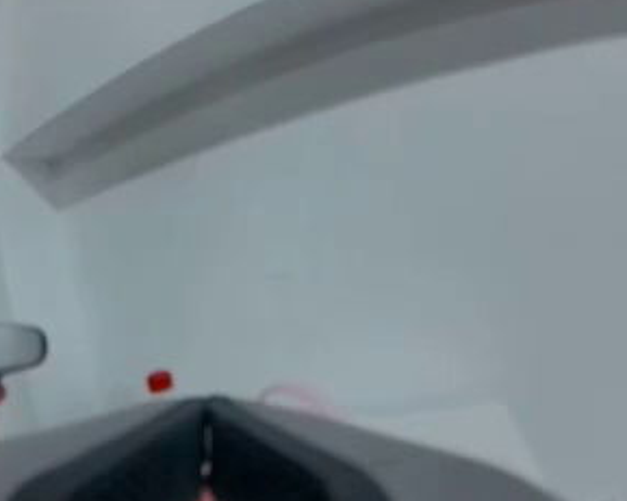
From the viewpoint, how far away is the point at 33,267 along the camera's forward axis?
0.608 metres

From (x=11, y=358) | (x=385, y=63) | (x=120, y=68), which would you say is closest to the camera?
(x=11, y=358)

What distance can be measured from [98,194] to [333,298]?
606 millimetres

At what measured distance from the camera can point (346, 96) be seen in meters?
0.583

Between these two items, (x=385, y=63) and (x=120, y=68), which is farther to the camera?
(x=385, y=63)

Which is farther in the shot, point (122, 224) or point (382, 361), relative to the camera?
point (122, 224)

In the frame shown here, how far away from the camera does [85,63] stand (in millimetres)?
483

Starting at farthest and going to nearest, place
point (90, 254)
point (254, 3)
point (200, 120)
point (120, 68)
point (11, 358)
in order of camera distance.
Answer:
point (90, 254), point (200, 120), point (120, 68), point (254, 3), point (11, 358)

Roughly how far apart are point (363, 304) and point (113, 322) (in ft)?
1.943

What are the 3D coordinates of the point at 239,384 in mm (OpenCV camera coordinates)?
(-145, 289, 661)

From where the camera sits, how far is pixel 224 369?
0.663 m

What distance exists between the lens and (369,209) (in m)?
0.597

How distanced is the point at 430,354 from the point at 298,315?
251 mm

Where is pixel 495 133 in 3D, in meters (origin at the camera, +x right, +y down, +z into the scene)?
(0.323, -0.194, 0.555)

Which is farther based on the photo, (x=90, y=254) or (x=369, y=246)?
(x=90, y=254)

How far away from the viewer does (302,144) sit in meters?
0.602

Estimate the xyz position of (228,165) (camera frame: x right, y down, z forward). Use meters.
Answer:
(-0.162, -0.170, 0.625)

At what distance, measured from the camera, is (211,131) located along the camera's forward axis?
24.54 inches

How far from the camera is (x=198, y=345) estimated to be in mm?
670

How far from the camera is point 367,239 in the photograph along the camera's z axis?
0.602 m

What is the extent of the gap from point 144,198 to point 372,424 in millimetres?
654

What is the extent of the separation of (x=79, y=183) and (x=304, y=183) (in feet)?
1.927

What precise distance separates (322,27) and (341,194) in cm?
32.1
